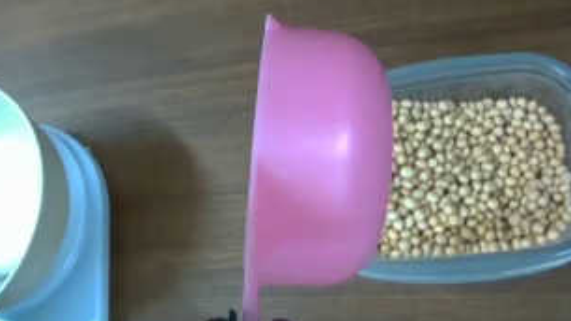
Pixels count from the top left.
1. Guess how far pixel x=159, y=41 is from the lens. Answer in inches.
Approximately 19.1 inches.
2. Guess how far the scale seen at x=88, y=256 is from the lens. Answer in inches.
Approximately 16.8 inches.
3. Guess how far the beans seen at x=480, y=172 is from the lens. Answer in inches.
Approximately 14.4 inches.
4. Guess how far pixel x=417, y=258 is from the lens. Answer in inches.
Approximately 13.2 inches.
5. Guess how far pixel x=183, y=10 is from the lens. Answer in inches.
Approximately 19.1 inches.
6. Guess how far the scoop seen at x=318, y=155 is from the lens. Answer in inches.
Approximately 3.7 inches.
